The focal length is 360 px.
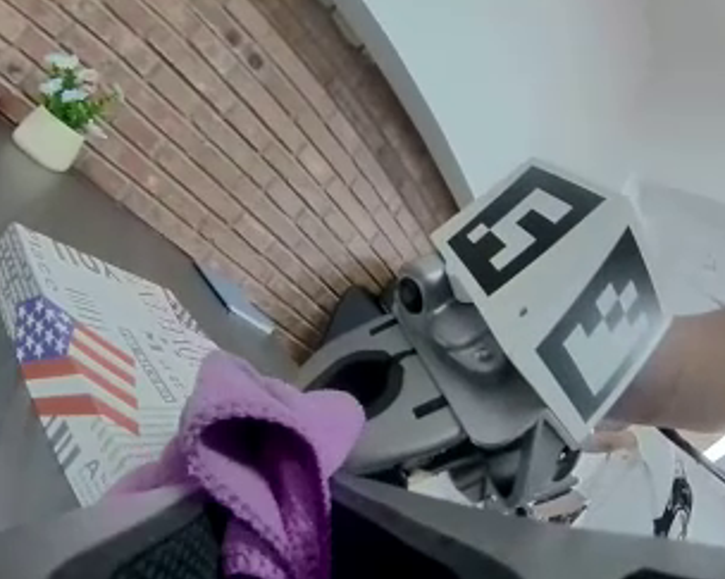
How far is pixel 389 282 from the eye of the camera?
4.045 ft

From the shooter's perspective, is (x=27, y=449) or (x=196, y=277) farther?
(x=196, y=277)

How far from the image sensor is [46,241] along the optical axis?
17.6 centimetres

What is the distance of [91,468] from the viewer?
0.104 metres

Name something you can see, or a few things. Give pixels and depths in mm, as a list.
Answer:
- purple cloth (261, 475): 92 mm

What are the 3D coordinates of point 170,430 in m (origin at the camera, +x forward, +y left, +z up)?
(0.143, 0.086, -0.066)

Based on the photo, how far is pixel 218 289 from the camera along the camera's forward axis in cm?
68.6

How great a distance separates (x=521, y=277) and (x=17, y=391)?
0.213 metres

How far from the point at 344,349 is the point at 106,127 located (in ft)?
2.371

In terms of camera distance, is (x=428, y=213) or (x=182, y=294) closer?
(x=182, y=294)

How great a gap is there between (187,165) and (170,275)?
0.326m

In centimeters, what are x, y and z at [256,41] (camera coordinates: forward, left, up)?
(69.4, 20.8, 56.0)

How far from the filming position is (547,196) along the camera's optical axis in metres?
0.136

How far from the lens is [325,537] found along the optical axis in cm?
8.9

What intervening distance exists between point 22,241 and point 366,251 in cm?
99.1

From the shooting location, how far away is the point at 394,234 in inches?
45.65

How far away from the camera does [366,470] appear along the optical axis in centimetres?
13.3

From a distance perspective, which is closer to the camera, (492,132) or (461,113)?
(461,113)
